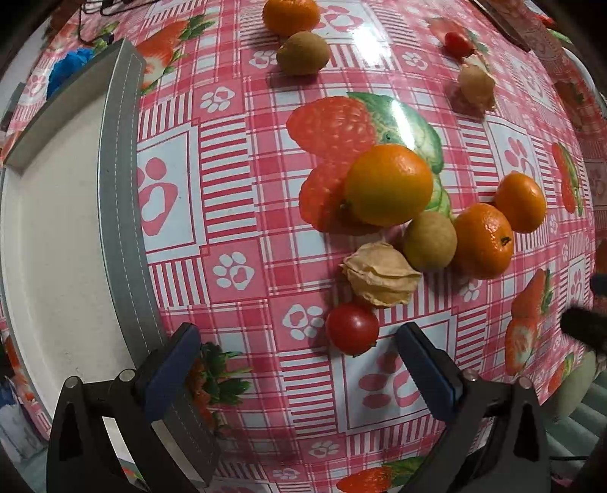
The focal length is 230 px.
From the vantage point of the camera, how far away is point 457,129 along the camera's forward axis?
100mm

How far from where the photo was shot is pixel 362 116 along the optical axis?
10.1cm

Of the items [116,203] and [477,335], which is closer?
[116,203]

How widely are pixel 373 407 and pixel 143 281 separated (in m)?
0.14

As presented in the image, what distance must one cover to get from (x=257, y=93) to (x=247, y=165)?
4.4cm

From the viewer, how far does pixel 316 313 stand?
10.6 centimetres

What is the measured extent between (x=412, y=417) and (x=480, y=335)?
68mm

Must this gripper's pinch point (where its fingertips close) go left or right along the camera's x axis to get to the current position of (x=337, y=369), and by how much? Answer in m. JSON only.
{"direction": "right", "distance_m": 0.020}

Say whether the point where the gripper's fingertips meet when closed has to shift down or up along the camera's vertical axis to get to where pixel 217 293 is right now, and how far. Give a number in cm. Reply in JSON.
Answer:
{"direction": "up", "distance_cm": 1.8}

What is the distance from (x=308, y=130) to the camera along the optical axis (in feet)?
0.33

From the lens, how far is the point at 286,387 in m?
0.11

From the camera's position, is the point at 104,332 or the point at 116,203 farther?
the point at 104,332

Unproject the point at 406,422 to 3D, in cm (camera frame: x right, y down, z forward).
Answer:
(7.0, 10.5, 11.1)

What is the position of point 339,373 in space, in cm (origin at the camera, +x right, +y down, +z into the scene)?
(2.1, 5.9, 10.8)

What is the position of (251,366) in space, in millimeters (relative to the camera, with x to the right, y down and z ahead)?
(-23, 55, 108)

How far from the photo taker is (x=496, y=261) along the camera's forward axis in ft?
0.25

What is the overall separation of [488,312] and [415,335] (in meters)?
0.07

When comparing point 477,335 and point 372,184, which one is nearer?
point 372,184

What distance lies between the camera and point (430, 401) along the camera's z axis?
0.222 feet

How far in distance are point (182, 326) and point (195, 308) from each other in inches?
0.46

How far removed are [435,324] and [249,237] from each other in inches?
4.20

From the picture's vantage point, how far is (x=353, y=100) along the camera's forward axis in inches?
3.94

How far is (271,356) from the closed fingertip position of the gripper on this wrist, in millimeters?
29

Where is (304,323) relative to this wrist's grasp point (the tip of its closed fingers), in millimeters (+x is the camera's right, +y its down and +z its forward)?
(3, -5, -24)

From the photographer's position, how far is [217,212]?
10.3 centimetres
